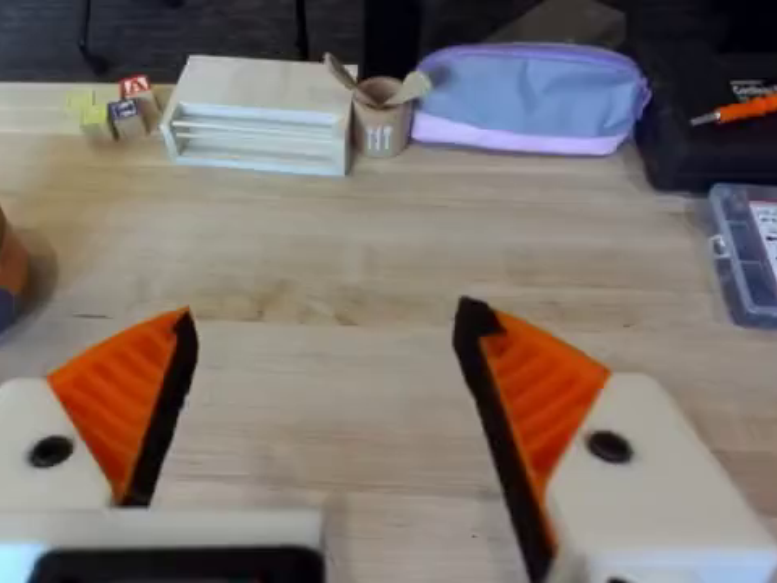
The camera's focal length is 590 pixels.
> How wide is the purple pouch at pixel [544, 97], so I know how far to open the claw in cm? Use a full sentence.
A gripper closing on the purple pouch at pixel [544, 97] needs an opening of about 10.7 centimetres.
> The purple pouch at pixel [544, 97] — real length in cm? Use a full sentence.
The physical length of the purple pouch at pixel [544, 97] comes to roughly 22.3 centimetres.
